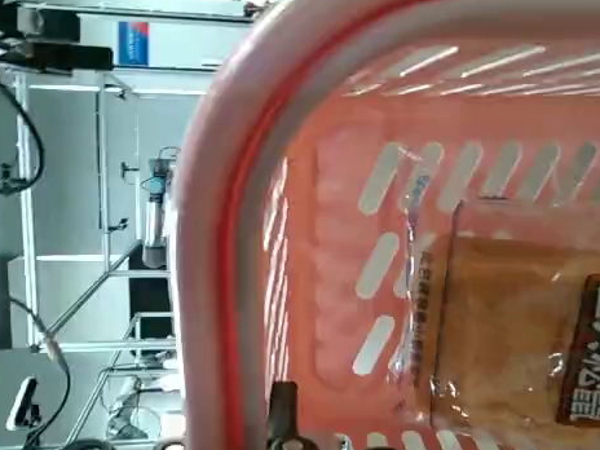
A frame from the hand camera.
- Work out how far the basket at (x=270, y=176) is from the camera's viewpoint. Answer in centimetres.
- about 7.9 cm
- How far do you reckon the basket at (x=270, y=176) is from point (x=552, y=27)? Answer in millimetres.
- about 49 mm
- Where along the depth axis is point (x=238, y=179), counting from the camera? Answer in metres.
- about 0.077 m
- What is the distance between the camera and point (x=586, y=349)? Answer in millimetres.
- about 239 mm
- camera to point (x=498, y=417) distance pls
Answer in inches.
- about 9.1 in
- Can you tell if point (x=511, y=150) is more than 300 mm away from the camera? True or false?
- false
